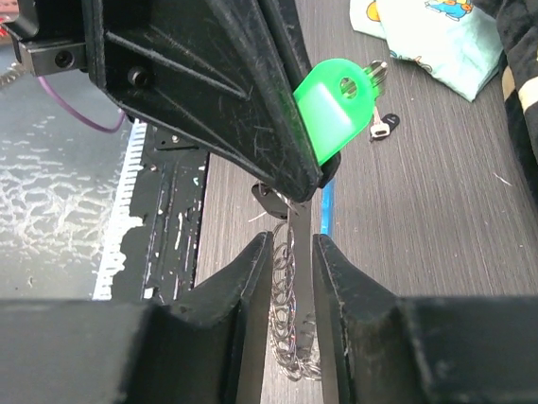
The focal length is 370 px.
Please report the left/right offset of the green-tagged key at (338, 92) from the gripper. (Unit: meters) 0.014 metres right
